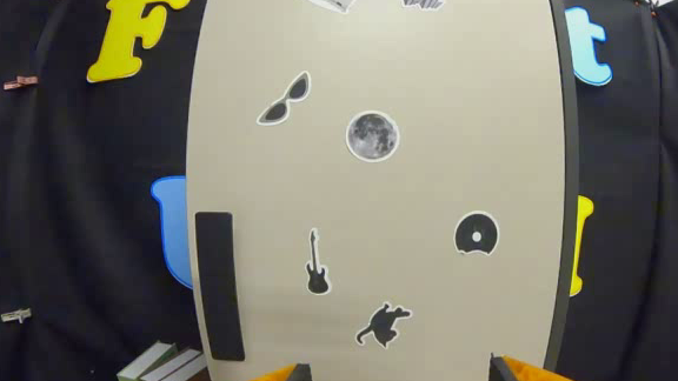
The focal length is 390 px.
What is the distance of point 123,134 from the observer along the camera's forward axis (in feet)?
2.832

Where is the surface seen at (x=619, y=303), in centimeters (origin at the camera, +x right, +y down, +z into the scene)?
(91.6, 43.0, 97.7)

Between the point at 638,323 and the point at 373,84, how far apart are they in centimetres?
134.0

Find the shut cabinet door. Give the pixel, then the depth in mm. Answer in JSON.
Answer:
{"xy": [387, 239], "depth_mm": 332}

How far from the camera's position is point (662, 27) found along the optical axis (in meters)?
0.908

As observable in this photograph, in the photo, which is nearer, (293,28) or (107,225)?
(293,28)

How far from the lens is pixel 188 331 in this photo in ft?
2.803

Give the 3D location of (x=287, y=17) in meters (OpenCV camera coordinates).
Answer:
(-0.052, -0.183, 0.322)

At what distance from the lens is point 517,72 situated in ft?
1.124

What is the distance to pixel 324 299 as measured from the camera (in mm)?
327

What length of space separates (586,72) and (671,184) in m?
0.516

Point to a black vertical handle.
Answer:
(219, 287)

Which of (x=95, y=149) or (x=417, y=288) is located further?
(x=95, y=149)

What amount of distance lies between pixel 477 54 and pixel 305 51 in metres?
0.164

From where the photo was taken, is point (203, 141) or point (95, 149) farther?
point (95, 149)

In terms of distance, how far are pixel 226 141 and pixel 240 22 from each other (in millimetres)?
128

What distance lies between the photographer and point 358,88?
1.080 feet

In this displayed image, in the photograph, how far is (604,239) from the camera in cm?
97.2

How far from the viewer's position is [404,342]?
333mm
